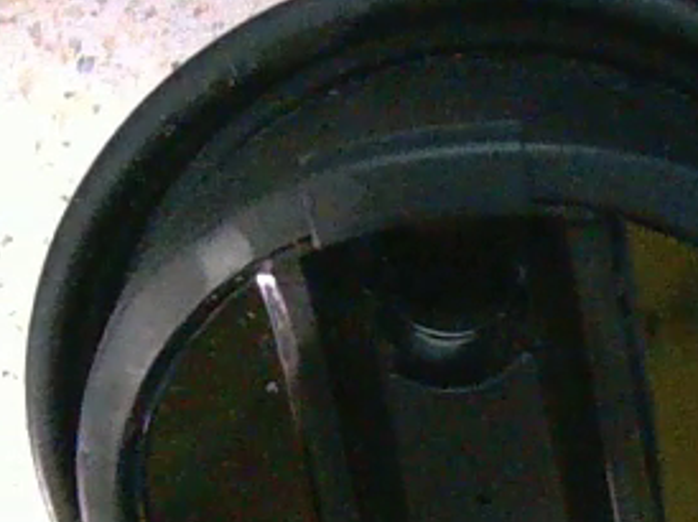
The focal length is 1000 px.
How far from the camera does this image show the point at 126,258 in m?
0.096

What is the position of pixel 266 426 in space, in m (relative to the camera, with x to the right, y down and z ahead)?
(-0.007, 0.014, 0.084)

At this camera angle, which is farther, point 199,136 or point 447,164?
point 199,136

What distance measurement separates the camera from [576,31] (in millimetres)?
88

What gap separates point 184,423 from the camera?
85 millimetres

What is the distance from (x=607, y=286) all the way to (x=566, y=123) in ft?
0.042

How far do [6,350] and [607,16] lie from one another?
16.9cm

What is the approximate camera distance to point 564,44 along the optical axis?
0.289 feet

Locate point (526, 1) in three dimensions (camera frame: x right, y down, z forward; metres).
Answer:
(0.016, -0.023, 0.087)

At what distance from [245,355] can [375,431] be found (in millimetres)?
12

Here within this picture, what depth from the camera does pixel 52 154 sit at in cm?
21.1

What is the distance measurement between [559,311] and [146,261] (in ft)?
0.110

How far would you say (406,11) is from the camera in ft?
0.290

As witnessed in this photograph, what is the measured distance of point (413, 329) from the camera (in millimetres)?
80

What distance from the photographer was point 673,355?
78 mm

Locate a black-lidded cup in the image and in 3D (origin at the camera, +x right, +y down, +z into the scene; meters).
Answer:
(482,406), at (0.011, 0.012, 0.079)

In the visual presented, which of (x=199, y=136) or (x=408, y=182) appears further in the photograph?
(x=199, y=136)
